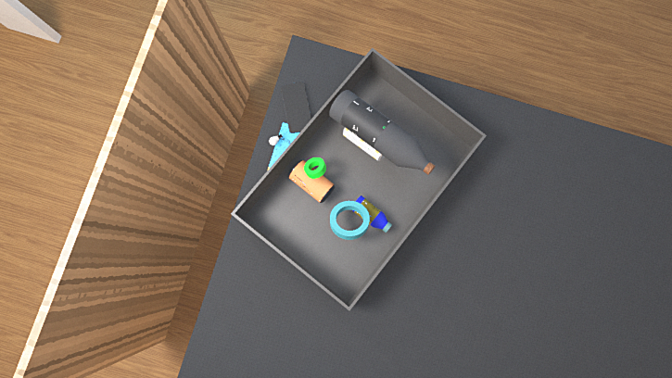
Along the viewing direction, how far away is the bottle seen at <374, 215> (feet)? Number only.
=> 4.2
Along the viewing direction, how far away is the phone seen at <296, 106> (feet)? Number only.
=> 4.5
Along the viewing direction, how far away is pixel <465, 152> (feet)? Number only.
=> 4.4
